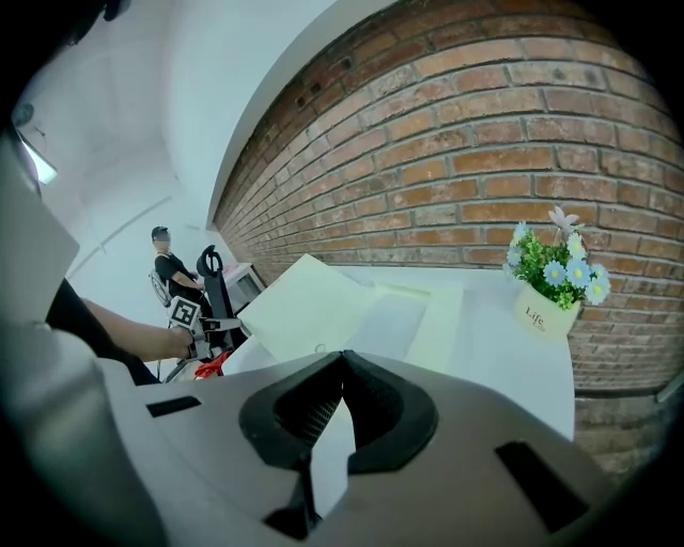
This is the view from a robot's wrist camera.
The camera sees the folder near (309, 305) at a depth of 45.6 centimeters.
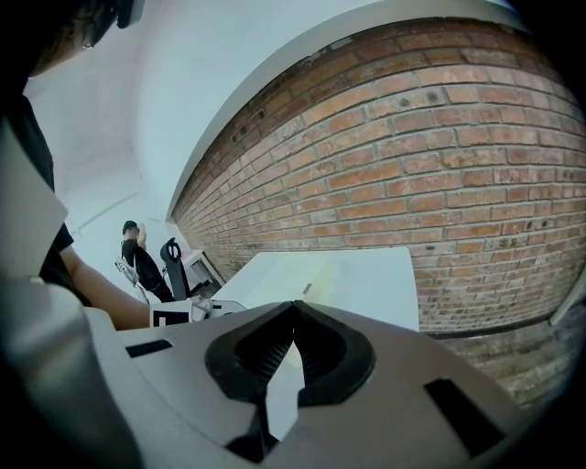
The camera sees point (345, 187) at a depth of 44.3 centimeters.
